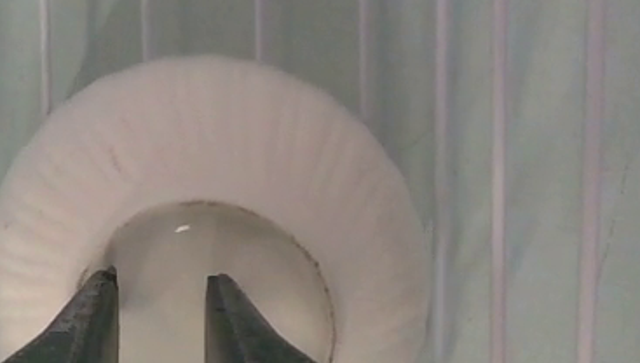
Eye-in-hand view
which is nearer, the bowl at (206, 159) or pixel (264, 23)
The bowl at (206, 159)
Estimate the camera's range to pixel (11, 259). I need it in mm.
Roughly 148 mm
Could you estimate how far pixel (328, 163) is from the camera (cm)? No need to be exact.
Roughly 17 cm
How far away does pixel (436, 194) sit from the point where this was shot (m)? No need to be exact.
Roughly 0.25 m
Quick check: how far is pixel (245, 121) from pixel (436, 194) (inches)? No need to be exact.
Roughly 4 in
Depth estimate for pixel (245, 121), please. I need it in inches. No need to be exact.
Roughly 6 in
